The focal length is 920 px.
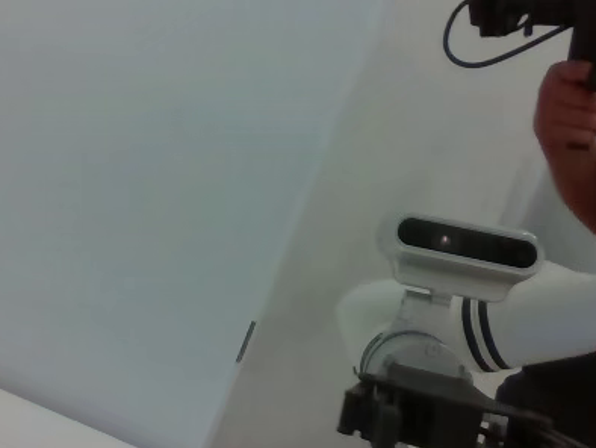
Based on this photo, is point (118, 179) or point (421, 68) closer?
point (118, 179)

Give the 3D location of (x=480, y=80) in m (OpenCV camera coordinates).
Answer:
(0.393, -0.311, 2.062)

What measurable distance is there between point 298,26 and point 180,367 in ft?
1.155

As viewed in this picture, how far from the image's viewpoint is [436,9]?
2050 millimetres

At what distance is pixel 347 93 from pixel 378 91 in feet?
3.732

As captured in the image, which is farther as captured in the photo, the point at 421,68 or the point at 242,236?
the point at 421,68

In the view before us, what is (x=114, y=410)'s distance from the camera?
0.898 metres

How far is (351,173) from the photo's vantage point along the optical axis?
6.494 feet

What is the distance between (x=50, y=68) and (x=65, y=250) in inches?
7.07

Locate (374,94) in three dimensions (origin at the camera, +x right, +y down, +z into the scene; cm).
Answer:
(16.3, -27.9, 201.6)

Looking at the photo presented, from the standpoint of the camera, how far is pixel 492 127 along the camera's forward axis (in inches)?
81.17

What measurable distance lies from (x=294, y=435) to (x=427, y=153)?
0.672 m

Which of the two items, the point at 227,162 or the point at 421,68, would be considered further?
the point at 421,68

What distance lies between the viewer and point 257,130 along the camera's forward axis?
2.948ft

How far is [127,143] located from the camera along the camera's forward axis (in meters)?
0.894

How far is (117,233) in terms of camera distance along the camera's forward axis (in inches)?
35.25

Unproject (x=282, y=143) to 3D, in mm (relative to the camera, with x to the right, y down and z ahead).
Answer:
(-15, -79, 900)

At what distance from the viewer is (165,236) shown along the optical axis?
897mm

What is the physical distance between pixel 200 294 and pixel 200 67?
0.222 metres

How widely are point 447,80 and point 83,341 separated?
4.429 feet

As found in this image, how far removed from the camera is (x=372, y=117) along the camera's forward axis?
2.015 metres
